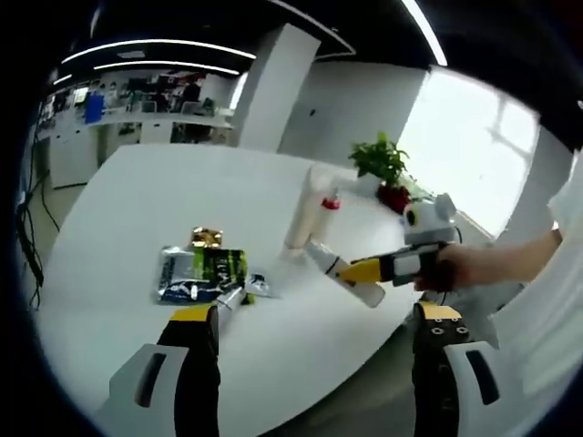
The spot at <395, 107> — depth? approximately 207.4cm
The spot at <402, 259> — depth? approximately 20.4cm
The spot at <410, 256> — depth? approximately 20.4cm
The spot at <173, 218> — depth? approximately 34.4cm
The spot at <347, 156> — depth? approximately 272.6cm
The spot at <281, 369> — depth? approximately 19.0cm
